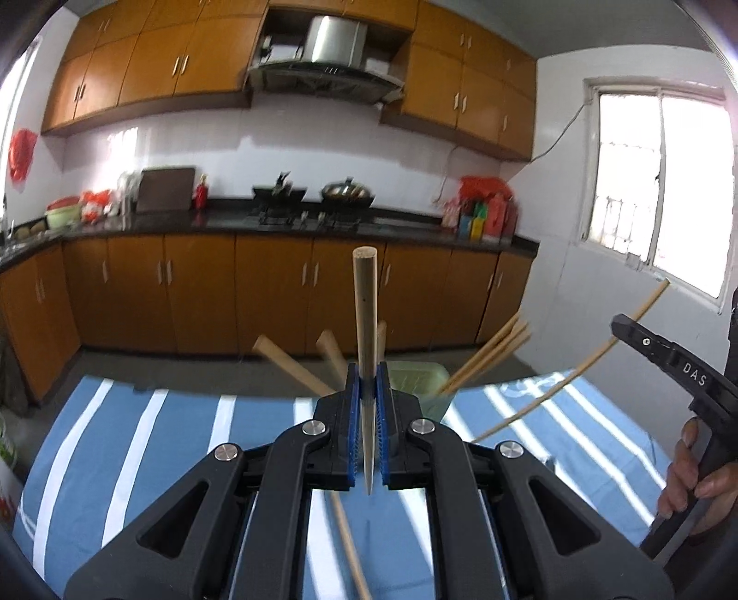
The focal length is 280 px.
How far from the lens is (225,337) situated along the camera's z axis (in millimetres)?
1364

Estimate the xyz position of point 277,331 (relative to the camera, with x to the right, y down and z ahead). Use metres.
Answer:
(-0.476, 0.169, 1.444)

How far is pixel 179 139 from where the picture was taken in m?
1.314

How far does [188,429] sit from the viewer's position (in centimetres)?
33.3

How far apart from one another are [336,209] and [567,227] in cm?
149.6

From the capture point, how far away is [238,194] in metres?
1.590

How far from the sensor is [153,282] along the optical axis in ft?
3.682

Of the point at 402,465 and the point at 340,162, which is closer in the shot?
the point at 402,465

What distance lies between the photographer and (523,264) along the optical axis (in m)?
1.782

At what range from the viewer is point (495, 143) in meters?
1.585

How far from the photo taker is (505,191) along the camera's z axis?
1.869 meters

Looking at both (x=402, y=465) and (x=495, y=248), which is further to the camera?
(x=495, y=248)

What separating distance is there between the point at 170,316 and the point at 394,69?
2002 mm

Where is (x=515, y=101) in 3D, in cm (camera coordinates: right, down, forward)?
(107.2, -143.5, 148.4)

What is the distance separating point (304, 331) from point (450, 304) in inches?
34.88

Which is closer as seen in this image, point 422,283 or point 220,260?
point 220,260

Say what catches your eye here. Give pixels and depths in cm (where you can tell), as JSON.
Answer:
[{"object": "steel range hood", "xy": [323, 69], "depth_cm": 108.4}, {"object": "dark bench", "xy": [406, 224]}, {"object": "gas stove", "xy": [304, 216], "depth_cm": 143.4}, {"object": "barred window", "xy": [659, 184]}, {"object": "wok", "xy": [348, 192], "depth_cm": 146.2}]

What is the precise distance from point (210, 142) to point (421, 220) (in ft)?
5.165
